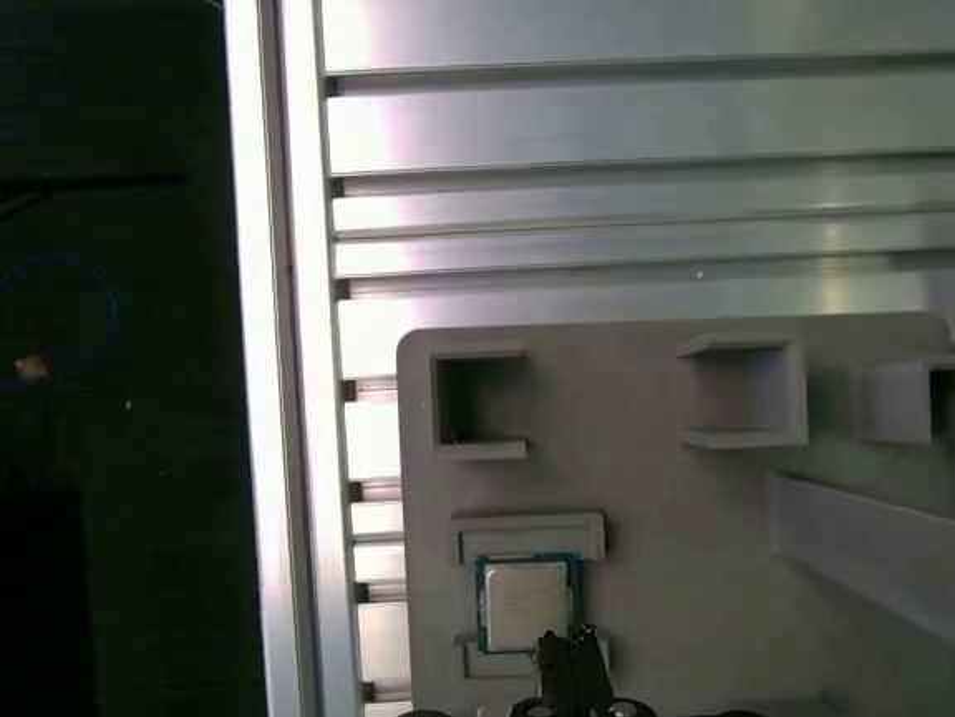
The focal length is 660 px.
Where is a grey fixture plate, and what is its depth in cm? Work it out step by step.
Pixel: (713, 623)
Edges: (672, 323), (685, 714)
Apparent span = √((685 − 672)² + (714 − 323)²) = 391 px
Actual span ≈ 15.3 cm
Distance from the camera = focal length × actual span / apparent span = 660 × 15.3 / 391 = 25.8 cm
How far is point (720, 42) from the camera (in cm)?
26.0
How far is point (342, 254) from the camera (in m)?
0.26
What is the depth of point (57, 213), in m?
1.09
